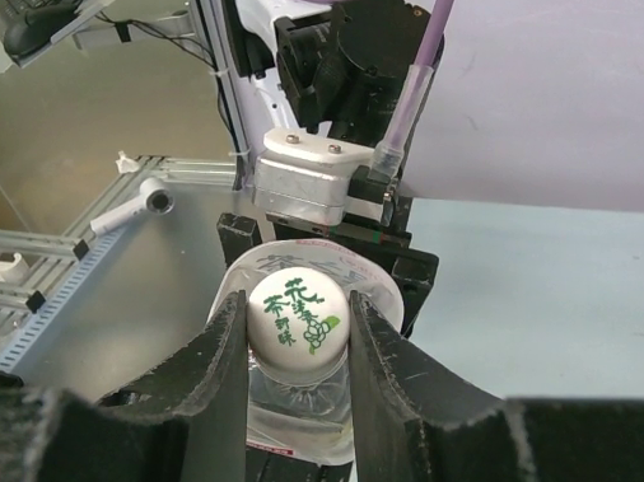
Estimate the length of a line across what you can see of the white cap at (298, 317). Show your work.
Physical span ≈ 3.1 cm
Endpoints: (298, 267), (298, 384)
Apparent span = 384 - 267 = 117 px
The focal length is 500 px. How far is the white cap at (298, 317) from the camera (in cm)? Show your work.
Depth = focal length · physical span / apparent span = 500 · 3.1 / 117 = 13.2 cm
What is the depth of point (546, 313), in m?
0.65
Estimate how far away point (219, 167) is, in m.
1.03
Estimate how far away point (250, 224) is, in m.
0.27
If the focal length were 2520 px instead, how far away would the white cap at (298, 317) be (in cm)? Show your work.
Depth = focal length · physical span / apparent span = 2520 · 3.1 / 117 = 66.8 cm
